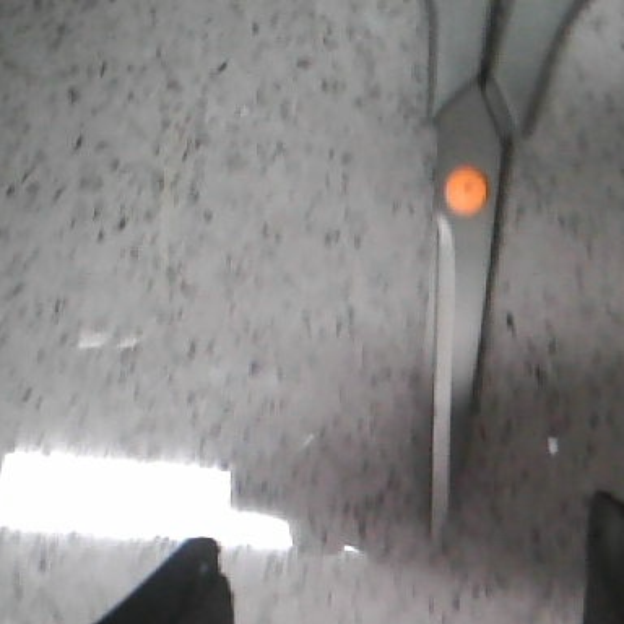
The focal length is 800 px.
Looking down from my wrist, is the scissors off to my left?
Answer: No
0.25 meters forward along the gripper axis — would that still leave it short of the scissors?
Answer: No
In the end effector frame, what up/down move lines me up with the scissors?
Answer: 0.075 meters up
